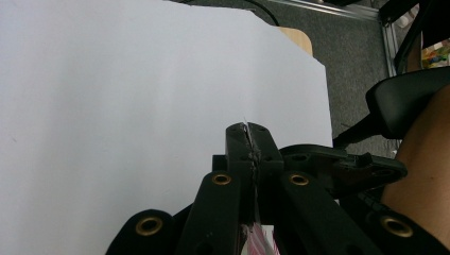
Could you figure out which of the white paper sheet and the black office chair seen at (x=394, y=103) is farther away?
black office chair
